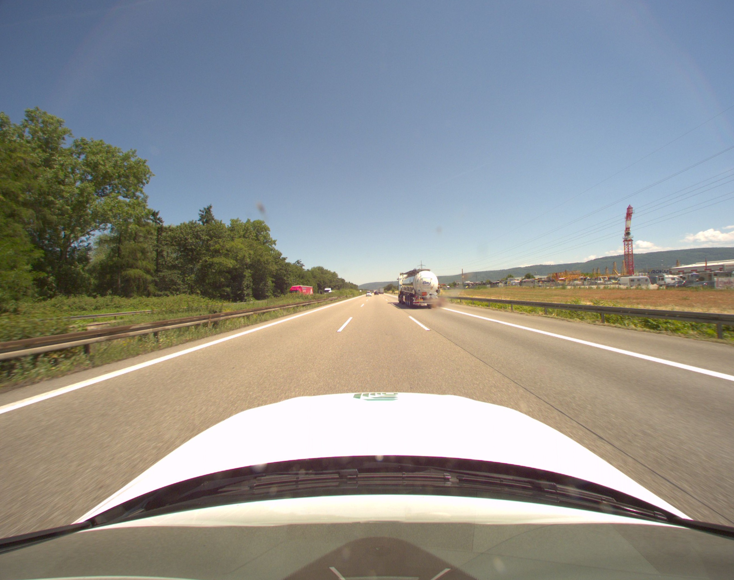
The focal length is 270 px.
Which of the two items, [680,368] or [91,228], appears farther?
[91,228]

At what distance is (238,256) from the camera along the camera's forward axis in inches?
2276

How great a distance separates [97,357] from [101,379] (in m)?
2.20

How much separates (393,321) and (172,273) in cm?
5141

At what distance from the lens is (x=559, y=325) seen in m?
11.4

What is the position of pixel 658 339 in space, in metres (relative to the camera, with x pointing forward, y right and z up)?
(8.03, 8.37, -1.46)

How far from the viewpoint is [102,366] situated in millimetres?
5957

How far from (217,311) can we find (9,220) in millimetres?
29776

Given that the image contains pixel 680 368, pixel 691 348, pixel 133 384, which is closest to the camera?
pixel 133 384

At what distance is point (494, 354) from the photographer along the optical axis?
6394 mm

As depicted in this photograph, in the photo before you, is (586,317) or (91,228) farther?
(91,228)

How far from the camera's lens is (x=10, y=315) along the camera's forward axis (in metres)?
5.91

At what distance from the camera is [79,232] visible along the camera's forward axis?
3920 cm

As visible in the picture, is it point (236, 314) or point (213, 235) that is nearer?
point (236, 314)

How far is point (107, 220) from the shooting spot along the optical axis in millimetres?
40125

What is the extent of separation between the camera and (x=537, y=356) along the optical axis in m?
6.21

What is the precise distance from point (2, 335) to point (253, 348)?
452 centimetres

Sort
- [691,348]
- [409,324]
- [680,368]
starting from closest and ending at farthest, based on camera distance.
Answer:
[680,368]
[691,348]
[409,324]

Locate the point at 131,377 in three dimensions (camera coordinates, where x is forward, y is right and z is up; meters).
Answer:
(5.12, -4.48, -1.64)

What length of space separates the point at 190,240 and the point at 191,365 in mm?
55464

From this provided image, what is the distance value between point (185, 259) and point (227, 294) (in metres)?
10.6

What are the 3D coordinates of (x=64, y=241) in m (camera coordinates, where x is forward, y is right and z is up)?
(38.85, -43.44, 6.56)

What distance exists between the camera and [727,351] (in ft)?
20.8
